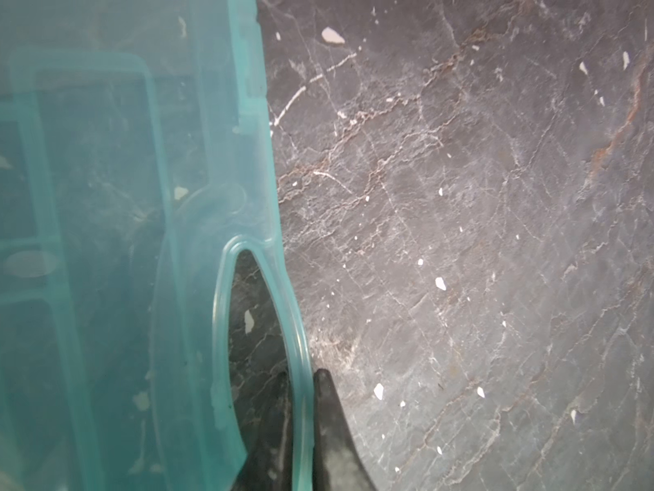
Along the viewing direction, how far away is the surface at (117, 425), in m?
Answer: about 0.078 m
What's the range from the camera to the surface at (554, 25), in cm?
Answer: about 15.2 cm
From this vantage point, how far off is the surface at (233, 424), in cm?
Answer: about 9.0 cm
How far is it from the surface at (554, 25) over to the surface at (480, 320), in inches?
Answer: about 5.9 in
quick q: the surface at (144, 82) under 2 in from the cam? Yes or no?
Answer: no
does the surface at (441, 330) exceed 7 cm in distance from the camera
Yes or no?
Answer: yes
